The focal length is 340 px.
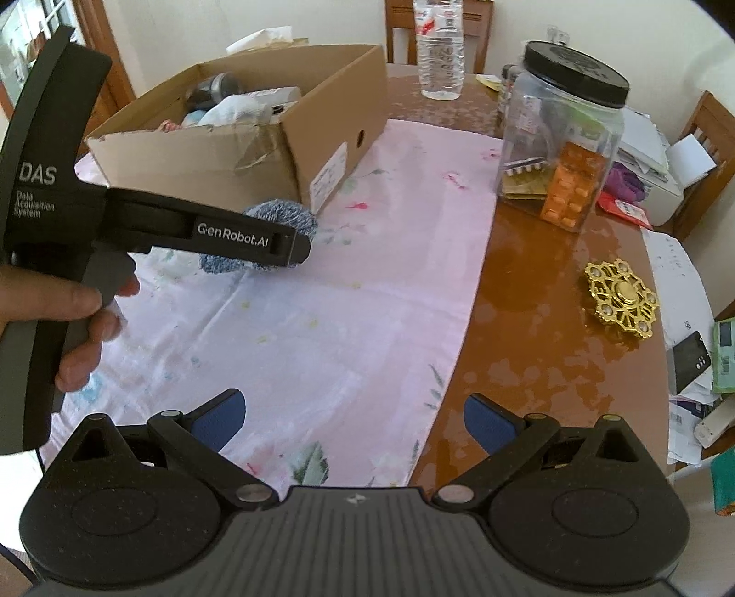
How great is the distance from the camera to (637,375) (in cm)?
18.2

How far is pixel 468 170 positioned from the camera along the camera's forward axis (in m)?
0.308

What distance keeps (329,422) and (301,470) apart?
3.2cm

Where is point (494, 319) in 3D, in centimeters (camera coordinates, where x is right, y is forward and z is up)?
(9.3, 21.6, -0.3)

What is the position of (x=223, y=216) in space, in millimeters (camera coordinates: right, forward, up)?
(-49, 116, 36)

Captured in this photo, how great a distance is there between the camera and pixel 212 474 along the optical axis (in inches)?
2.38

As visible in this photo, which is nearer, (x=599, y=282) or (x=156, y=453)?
(x=156, y=453)

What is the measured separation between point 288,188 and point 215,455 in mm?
203

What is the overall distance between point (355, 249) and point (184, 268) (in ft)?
0.481

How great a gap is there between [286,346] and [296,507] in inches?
6.62

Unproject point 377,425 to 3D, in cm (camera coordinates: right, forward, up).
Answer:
(1.2, 18.4, -6.2)

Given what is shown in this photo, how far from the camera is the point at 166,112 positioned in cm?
35.4

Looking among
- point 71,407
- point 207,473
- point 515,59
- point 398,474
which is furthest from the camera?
point 515,59

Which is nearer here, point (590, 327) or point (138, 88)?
point (590, 327)

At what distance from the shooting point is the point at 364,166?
1.050 ft

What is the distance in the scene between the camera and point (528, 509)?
0.157 ft

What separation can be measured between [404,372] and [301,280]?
10.1 centimetres

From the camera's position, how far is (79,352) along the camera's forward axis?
0.121m

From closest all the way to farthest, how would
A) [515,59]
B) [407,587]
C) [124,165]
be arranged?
[407,587]
[124,165]
[515,59]

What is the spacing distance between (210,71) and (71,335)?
1.459 ft

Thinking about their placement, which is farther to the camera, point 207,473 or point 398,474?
point 398,474

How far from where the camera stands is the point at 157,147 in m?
0.228

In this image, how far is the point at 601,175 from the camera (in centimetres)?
20.6
